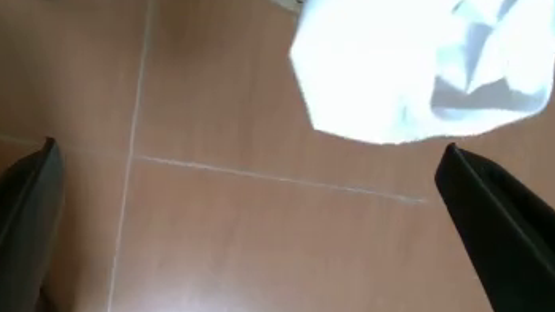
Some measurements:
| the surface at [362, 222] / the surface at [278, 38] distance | 27.7 cm. |
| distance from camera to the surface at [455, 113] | 43.6 cm. |
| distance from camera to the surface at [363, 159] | 72.9 cm. |
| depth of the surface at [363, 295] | 73.8 cm. |
